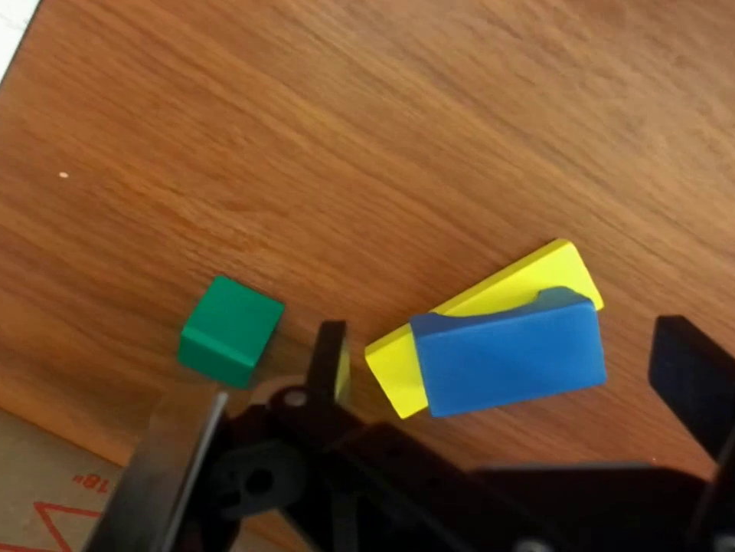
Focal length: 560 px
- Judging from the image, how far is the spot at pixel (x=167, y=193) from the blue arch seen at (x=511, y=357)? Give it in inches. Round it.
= 6
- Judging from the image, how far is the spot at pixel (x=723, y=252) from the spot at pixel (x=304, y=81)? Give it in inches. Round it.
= 7
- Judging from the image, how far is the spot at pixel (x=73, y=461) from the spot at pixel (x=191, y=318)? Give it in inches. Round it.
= 3
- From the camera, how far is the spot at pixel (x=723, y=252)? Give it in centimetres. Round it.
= 22
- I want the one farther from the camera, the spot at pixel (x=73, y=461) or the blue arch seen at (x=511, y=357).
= spot at pixel (x=73, y=461)
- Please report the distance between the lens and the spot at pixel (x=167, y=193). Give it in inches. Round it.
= 9
